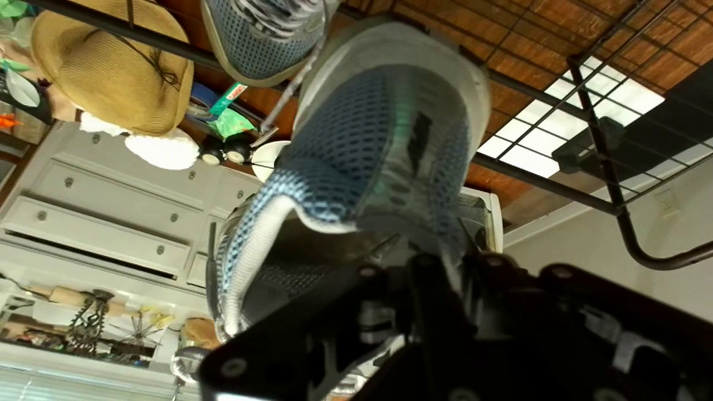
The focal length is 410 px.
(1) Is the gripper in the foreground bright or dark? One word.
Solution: Dark
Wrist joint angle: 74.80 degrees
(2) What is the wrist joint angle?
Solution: The wrist joint angle is 74.80 degrees.
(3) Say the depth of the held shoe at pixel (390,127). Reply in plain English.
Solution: It's about 14 centimeters away.
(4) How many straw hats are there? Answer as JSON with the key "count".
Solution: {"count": 1}
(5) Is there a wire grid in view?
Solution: Yes, there is a dark wire grid at the upper right.
